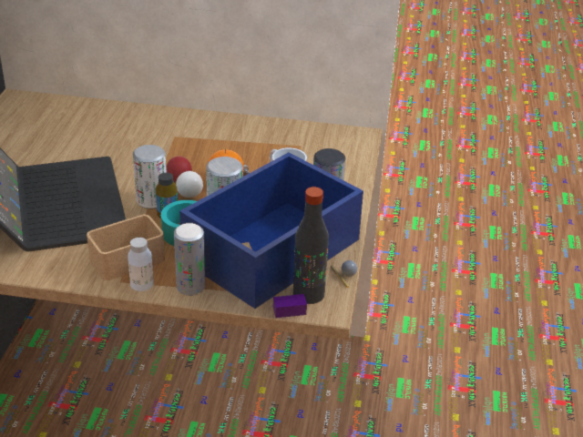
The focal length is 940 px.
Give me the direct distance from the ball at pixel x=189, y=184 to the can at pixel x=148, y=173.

~0.10 meters.

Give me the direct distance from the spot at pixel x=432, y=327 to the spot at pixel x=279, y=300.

~1.11 meters.

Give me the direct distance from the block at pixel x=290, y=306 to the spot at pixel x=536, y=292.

~1.38 meters.

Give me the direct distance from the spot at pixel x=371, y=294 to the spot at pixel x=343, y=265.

~1.05 meters.

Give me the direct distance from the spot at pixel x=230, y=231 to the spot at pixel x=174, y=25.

~0.59 meters.

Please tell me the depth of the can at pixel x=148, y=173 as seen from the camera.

~1.92 meters.

